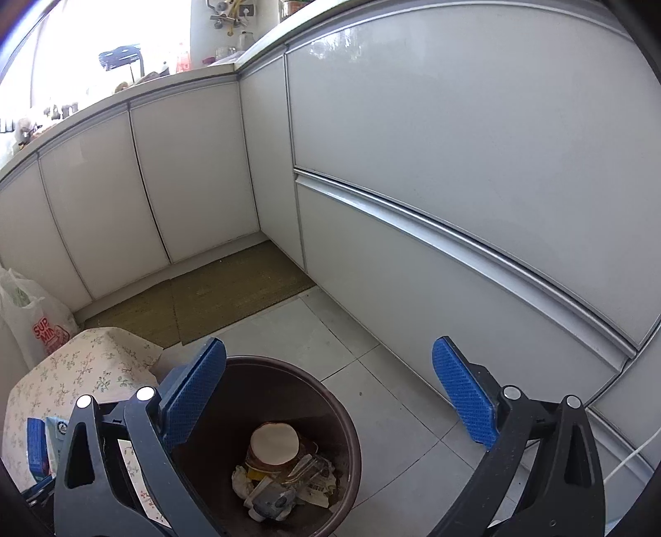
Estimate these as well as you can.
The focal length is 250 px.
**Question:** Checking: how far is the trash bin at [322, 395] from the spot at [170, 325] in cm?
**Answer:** I'd say 70.9 cm.

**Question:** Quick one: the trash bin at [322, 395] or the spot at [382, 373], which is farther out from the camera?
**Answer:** The spot at [382, 373], by depth.

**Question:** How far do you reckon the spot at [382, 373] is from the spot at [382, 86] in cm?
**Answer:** approx 59.3 cm

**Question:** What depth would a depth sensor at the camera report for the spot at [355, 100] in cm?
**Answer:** Roughly 33.9 cm.

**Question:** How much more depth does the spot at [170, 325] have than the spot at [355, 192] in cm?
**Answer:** Roughly 29.7 cm.

